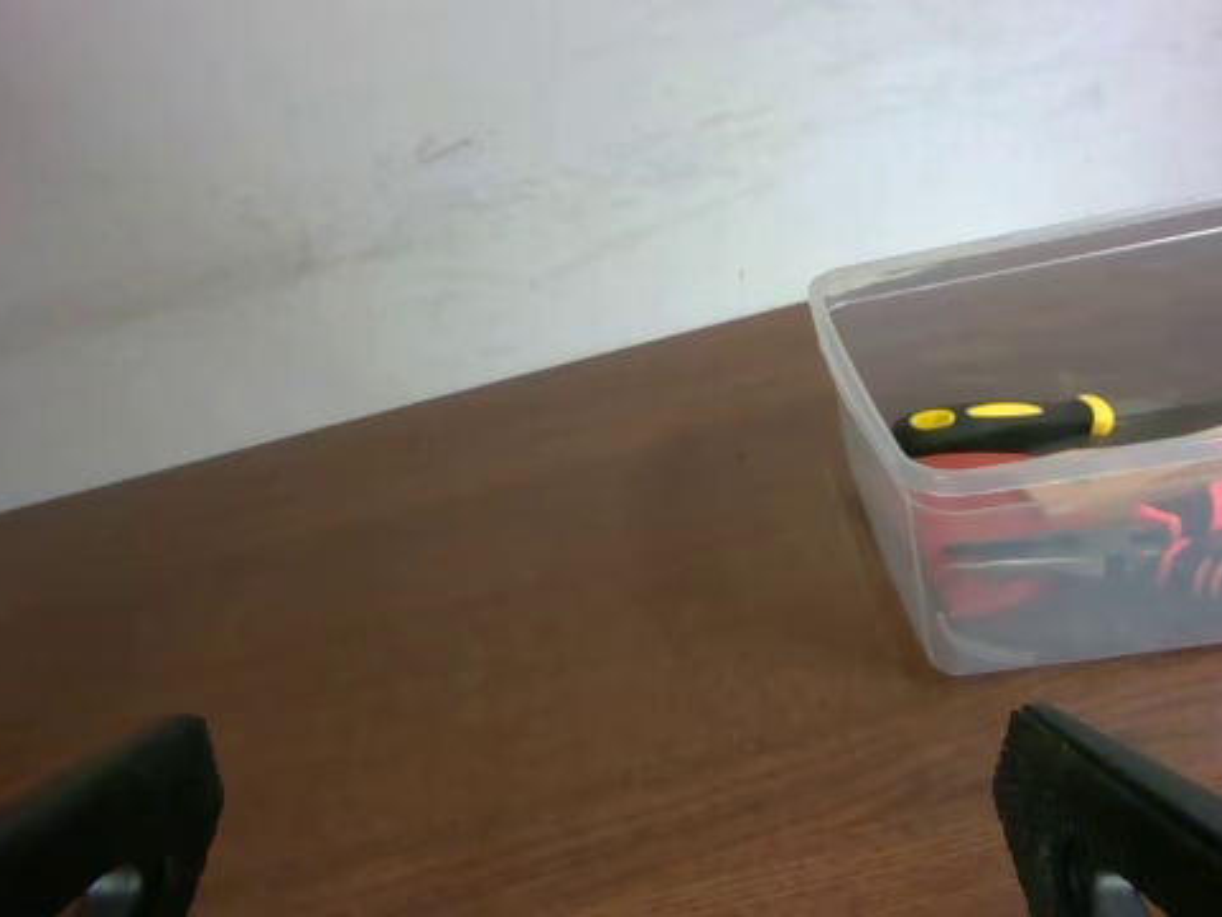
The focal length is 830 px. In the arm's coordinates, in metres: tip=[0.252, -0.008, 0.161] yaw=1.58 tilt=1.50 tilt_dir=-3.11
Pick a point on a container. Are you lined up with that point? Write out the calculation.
Container: pixel (1139, 306)
Where the gripper would land if it went straight down: below the picture
Gap right in the picture ≈ 0.236 m
Gap up in the picture ≈ 0.320 m
Picture right, in the arm's axes = (cos(yaw), sin(yaw)) = (cos(1.58), sin(1.58)) = (-0.009, 1.000)
Picture up, in the arm's axes = (-sin(yaw), cos(yaw)) = (-1.000, -0.009)
Move = gap right × picture right + gap up × picture up = 0.236 × (-0.009, 1.000) + 0.320 × (-1.000, -0.009) = (-0.322, 0.233) m
Goal = tip + move = (0.252, -0.008) + (-0.322, 0.233) = (-0.070, 0.225) m
Length of the move = √((-0.322)² + 0.233²) = 0.397 m
Lined up (within 0.02 m)? 0.397 ≥ 0.02, so no
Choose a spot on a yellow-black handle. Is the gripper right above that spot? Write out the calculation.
Yellow-black handle: pixel (994, 424)
Where the gripper would land if it went straight down: below the picture
Gap right in the picture ≈ 0.154 m
Gap up in the picture ≈ 0.287 m
Picture right, in the arm's axes = (cos(yaw), sin(yaw)) = (cos(1.58), sin(1.58)) = (-0.009, 1.000)
Picture up, in the arm's axes = (-sin(yaw), cos(yaw)) = (-1.000, -0.009)
Move = gap right × picture right + gap up × picture up = 0.154 × (-0.009, 1.000) + 0.287 × (-1.000, -0.009) = (-0.288, 0.151) m
Goal = tip + move = (0.252, -0.008) + (-0.288, 0.151) = (-0.036, 0.143) m
Length of the move = √((-0.288)² + 0.151²) = 0.325 m
Lined up (within 0.02 m)? 0.325 ≥ 0.02, so no
